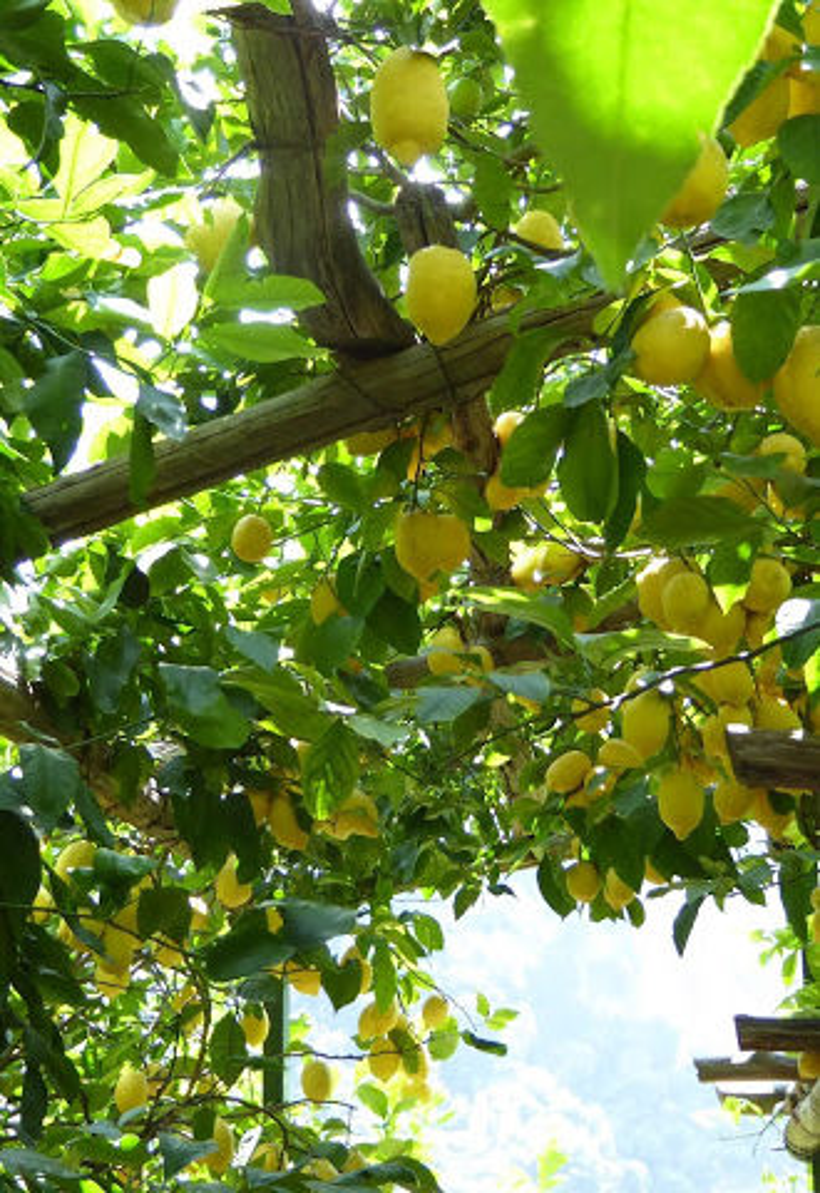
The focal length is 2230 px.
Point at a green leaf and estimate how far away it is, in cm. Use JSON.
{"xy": [590, 466], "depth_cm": 199.6}
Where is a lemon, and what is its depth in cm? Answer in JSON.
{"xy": [408, 105], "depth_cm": 182.2}
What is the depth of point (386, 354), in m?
2.531
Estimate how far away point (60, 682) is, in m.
2.850
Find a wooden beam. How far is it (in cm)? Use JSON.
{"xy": [301, 418], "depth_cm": 252.9}
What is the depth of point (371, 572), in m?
2.615
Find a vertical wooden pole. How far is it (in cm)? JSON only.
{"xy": [277, 1047], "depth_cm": 407.8}
